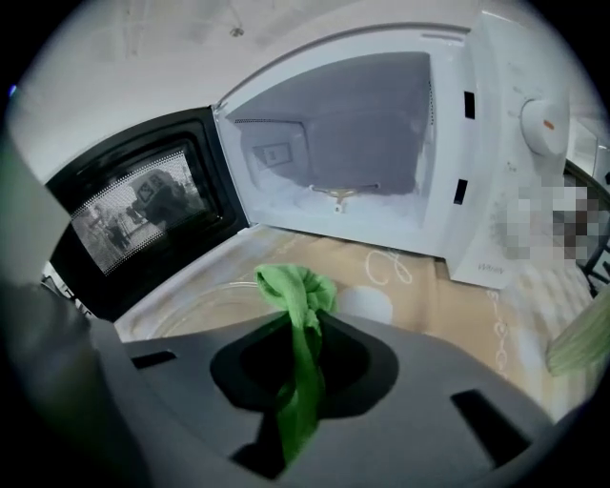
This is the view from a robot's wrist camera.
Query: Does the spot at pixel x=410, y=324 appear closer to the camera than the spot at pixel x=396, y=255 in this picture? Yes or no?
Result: Yes
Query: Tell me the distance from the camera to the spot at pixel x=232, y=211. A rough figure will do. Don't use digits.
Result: Two hundred forty-eight millimetres
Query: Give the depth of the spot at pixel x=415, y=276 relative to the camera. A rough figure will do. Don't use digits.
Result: One hundred thirty-nine millimetres
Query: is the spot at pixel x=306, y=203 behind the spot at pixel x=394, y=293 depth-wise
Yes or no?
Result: Yes
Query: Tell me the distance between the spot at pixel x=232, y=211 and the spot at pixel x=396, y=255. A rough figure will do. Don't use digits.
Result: Two hundred eighty-one millimetres
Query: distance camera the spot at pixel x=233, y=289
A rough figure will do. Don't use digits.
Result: One hundred sixty-eight millimetres
